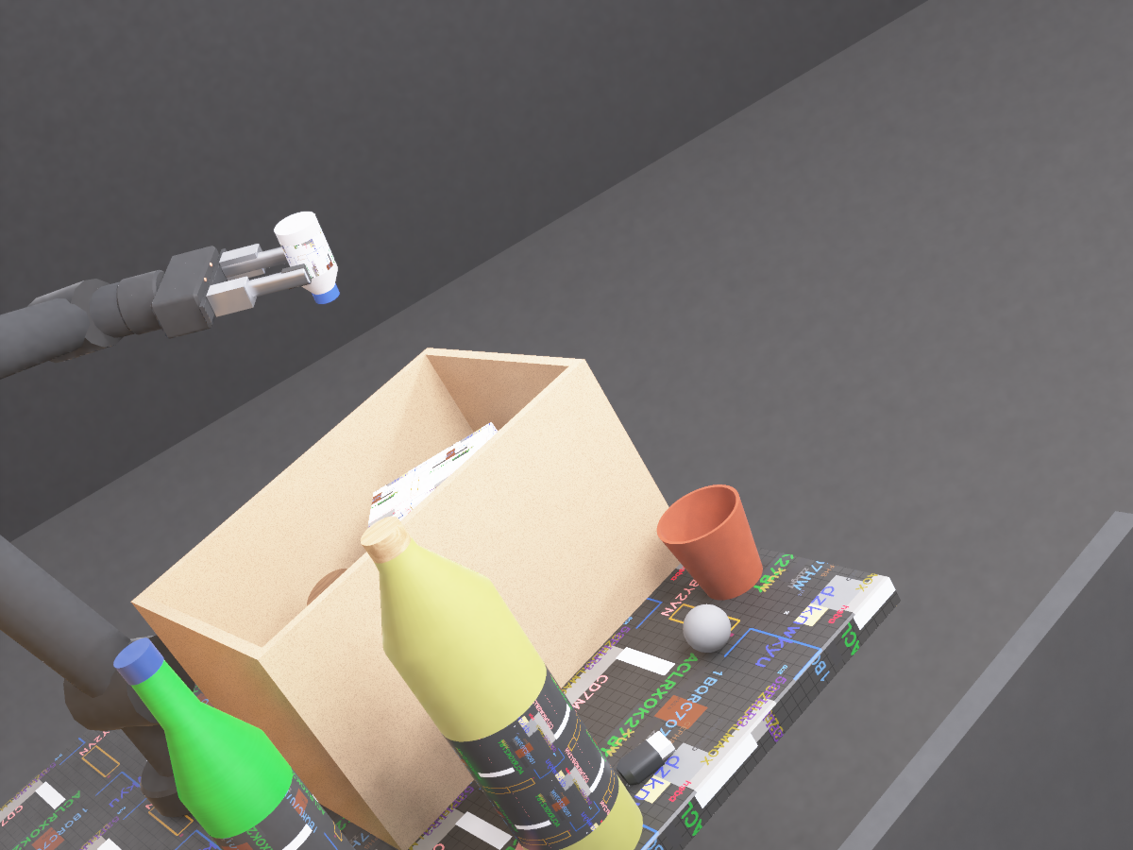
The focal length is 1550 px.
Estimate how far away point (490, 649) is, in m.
1.044
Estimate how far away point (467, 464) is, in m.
1.277
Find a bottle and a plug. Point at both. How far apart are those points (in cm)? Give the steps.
Bottle: pixel (228, 767), depth ≈ 110.8 cm
Plug: pixel (645, 758), depth ≈ 118.9 cm
Gap in the image plane ≈ 30.3 cm
Depth gap = 118.9 − 110.8 = 8.1 cm
Straight-line distance = √(gap in the image plane² + depth gap²) = √(30.3² + 8.1²) = 31.4 cm
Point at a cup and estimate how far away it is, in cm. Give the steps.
Location: (717, 552)
Edge pixels: (690, 492), (726, 599)
Size in the image = √((726 − 690)² + (599 − 492)²) = 113 px
Real size ≈ 9.9 cm
Depth = focal length × real size ÷ size in the image = 1550 × 9.9 ÷ 113 = 135.8 cm
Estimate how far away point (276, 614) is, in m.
1.456
